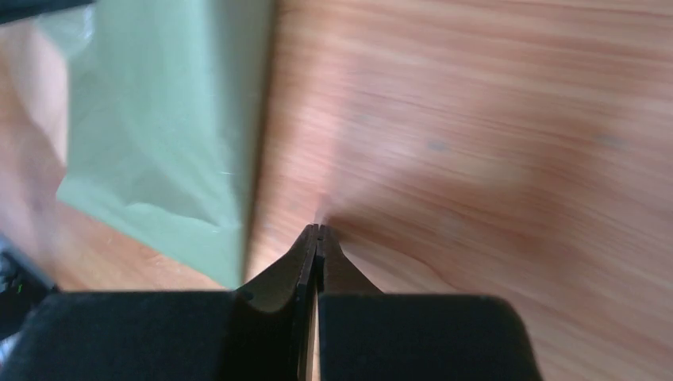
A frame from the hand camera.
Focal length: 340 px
larger camera distance the point at <18, 140> or the point at <309, 273> = point at <18, 140>
shallower of the point at <216, 148> and the point at <444, 159> = point at <444, 159>
more distant of the point at <69, 186> / the point at <334, 85> = point at <69, 186>
